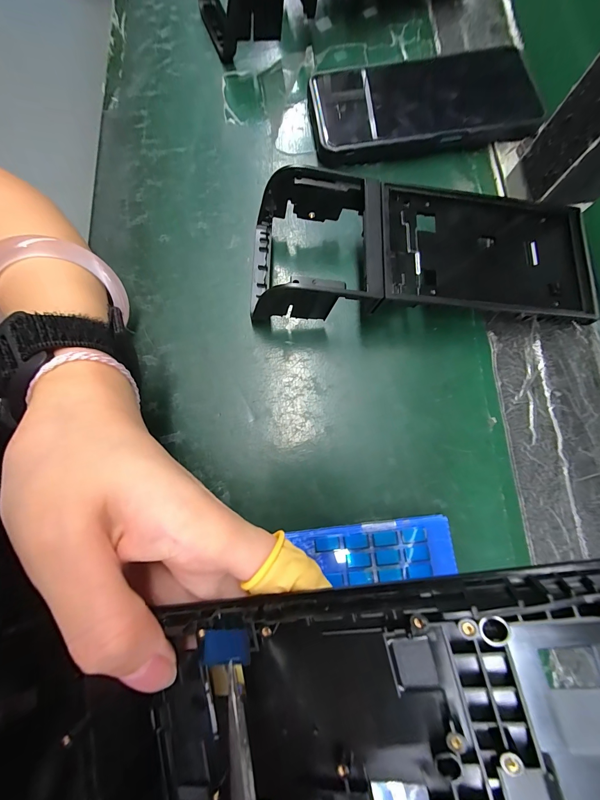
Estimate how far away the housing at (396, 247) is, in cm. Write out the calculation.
Endpoints: (254, 245), (585, 243)
Actual span ≈ 20.4 cm
Span in the image = √((585 − 254)² + (245 − 243)²) = 331 px
Focal length ≈ 300 px
Depth = focal length × actual span / span in the image = 300 × 20.4 / 331 = 18.5 cm
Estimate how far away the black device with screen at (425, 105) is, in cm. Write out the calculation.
Endpoints: (311, 123), (535, 90)
Actual span ≈ 17.4 cm
Span in the image = √((535 − 311)² + (123 − 90)²) = 226 px
Depth = focal length × actual span / span in the image = 300 × 17.4 / 226 = 23.1 cm
